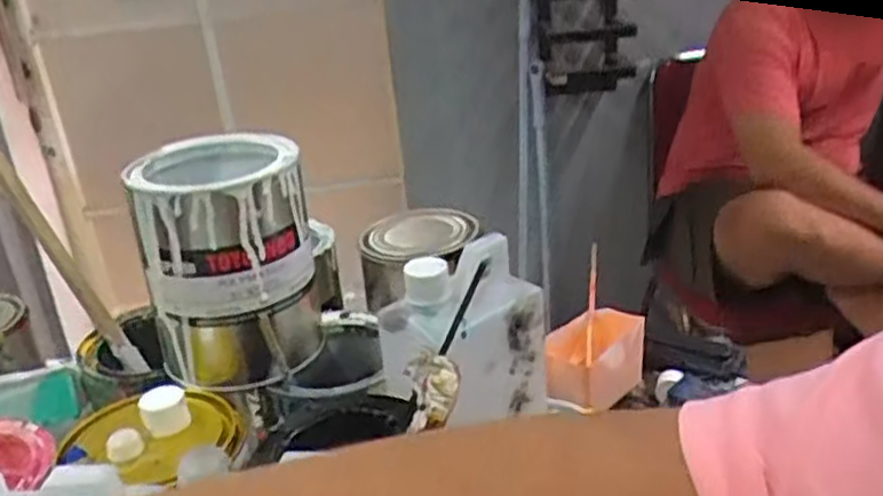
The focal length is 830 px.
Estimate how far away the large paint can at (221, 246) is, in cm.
54.6
